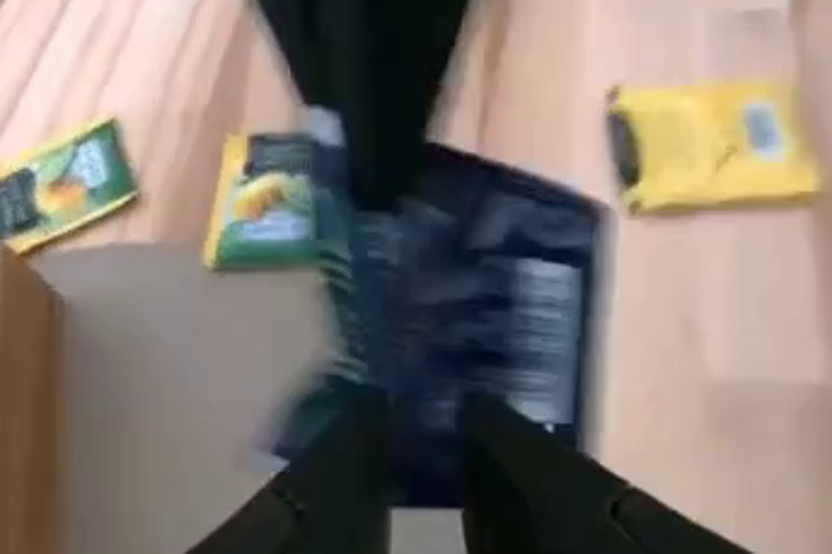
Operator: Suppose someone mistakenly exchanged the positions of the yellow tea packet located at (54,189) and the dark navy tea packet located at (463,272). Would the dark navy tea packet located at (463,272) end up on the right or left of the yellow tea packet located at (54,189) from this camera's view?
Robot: Left
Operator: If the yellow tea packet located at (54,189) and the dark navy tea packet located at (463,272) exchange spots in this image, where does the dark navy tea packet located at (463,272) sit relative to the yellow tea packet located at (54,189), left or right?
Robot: Left
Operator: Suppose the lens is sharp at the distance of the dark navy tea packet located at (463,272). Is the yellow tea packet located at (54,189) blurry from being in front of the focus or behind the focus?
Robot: Behind the focus
